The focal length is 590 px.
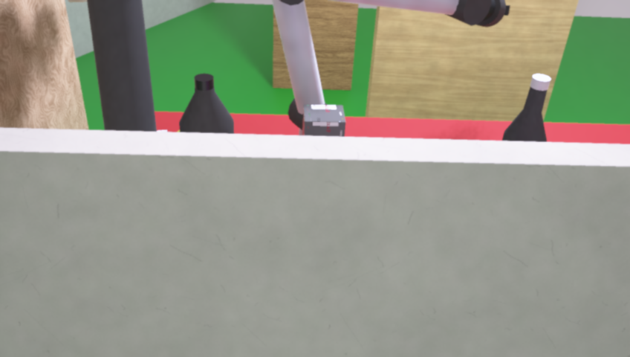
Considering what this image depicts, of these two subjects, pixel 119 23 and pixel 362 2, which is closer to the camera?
pixel 119 23

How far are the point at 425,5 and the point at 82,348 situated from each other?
100.2 centimetres

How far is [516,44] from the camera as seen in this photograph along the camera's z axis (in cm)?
214.2

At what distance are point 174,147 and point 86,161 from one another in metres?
0.038

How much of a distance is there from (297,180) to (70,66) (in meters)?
1.282

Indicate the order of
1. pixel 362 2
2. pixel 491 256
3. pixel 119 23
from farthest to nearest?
pixel 362 2
pixel 119 23
pixel 491 256

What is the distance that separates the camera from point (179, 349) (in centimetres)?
32.4

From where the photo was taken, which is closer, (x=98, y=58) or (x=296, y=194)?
(x=296, y=194)

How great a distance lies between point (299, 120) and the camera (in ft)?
4.053

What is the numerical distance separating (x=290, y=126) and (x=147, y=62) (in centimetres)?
58.6

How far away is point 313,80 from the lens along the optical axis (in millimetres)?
1175

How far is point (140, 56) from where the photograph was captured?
88.1 centimetres

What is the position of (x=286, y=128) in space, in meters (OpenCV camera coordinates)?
(-0.070, -0.122, 1.444)

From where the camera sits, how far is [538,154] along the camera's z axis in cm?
27.1

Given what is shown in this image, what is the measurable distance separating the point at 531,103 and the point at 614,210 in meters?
0.797

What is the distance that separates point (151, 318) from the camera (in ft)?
1.018

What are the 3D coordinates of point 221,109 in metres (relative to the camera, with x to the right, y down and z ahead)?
(-0.149, -0.109, 0.943)

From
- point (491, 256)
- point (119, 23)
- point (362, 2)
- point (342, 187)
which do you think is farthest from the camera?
point (362, 2)

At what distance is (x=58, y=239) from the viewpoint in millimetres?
280

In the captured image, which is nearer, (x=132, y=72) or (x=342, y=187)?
(x=342, y=187)

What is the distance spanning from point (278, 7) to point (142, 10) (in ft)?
0.894

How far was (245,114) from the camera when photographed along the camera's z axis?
58.75 inches

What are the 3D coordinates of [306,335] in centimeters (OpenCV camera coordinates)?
(-0.5, 8.4, 32.1)
